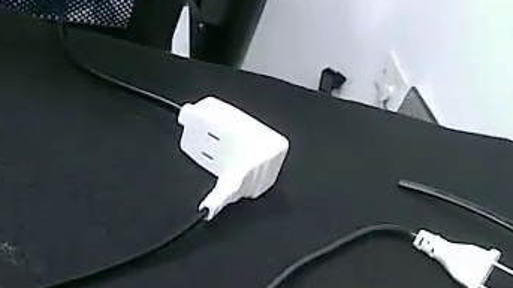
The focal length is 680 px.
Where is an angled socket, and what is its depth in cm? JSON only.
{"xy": [232, 148], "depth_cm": 31.0}
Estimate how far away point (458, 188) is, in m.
0.391
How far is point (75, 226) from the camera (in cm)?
26.7
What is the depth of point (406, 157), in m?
0.400
